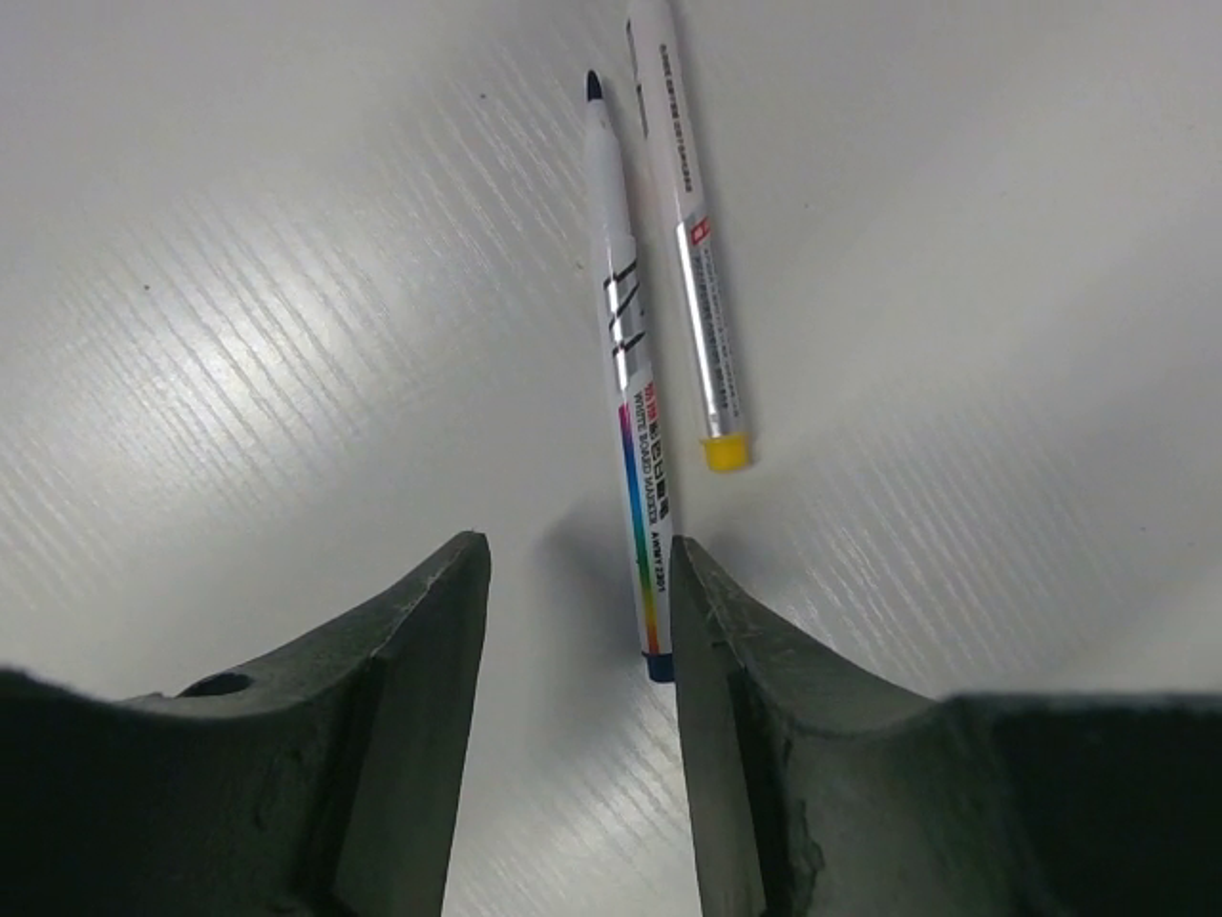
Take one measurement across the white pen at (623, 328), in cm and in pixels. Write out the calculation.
True span ≈ 13.5 cm
Opposite edges: (589, 73), (670, 681)
Apparent span = √((670 - 589)² + (681 - 73)²) = 613 px
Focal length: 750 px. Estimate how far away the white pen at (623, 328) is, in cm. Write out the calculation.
Distance = focal length · true span / apparent span = 750 · 13.5 / 613 = 16.5 cm
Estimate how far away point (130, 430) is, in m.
0.17
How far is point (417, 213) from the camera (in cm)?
16.6
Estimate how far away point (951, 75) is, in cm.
16.0
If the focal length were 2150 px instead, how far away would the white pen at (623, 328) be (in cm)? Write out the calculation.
Distance = focal length · true span / apparent span = 2150 · 13.5 / 613 = 47.3 cm
